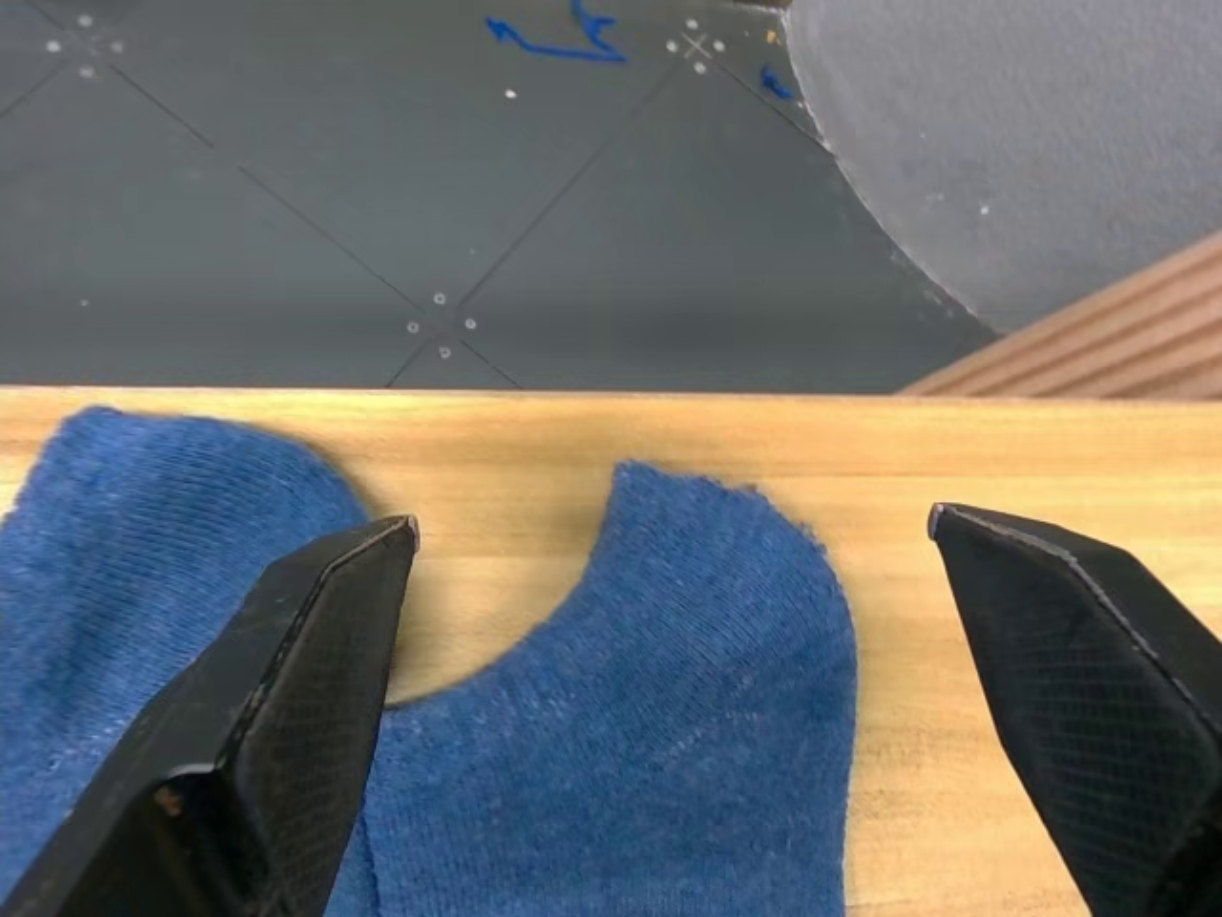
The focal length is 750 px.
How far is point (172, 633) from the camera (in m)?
0.125
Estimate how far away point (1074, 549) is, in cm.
7.8
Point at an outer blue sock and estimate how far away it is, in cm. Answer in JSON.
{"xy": [646, 763], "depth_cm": 14.1}
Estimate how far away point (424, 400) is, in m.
0.150
